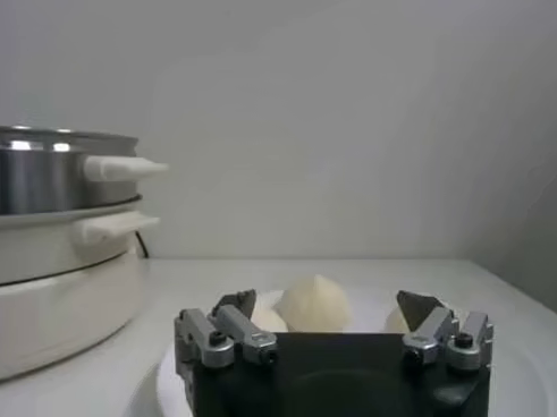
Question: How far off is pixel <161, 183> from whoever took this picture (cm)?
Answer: 71.8 centimetres

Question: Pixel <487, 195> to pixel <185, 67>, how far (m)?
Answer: 0.628 metres

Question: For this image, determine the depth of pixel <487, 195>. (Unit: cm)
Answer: 71.0 centimetres

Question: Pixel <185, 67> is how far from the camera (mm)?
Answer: 682 millimetres

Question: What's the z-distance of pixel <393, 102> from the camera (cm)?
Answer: 68.3 centimetres

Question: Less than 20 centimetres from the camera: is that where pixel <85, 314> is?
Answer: no

